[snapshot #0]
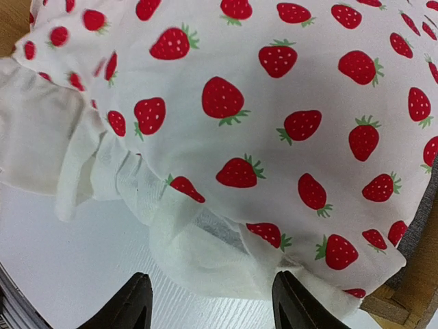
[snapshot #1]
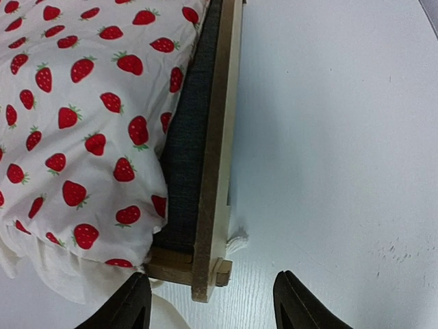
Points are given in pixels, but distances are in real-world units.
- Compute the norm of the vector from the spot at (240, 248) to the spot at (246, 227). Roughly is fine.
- 23 millimeters
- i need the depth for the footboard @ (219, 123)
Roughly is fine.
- 137 millimeters
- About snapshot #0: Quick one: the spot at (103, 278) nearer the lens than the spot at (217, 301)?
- no
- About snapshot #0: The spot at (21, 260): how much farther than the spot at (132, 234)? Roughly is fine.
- 45 millimeters
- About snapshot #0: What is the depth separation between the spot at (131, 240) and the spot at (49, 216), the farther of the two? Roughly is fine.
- 39 millimeters
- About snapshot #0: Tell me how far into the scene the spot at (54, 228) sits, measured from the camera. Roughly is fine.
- 281 millimeters
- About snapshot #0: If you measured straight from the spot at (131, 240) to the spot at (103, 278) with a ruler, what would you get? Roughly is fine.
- 71 millimeters
